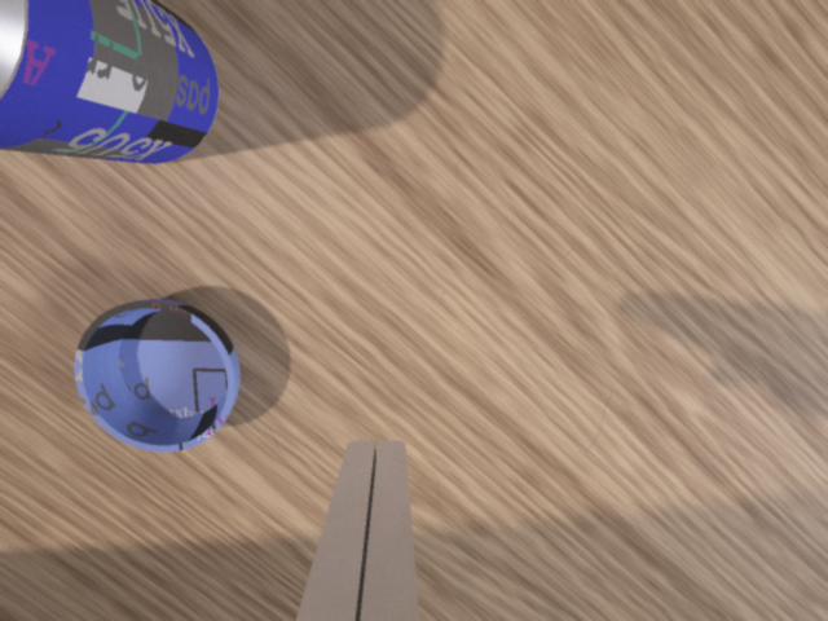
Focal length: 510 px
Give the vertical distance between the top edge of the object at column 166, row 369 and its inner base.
0.020 m
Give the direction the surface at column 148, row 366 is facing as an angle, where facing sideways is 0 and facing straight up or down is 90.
90°
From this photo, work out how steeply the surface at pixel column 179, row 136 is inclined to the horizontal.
90°
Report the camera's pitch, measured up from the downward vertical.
13°
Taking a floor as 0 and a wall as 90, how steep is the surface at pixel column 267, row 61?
0°
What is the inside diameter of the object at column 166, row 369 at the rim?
0.066 m
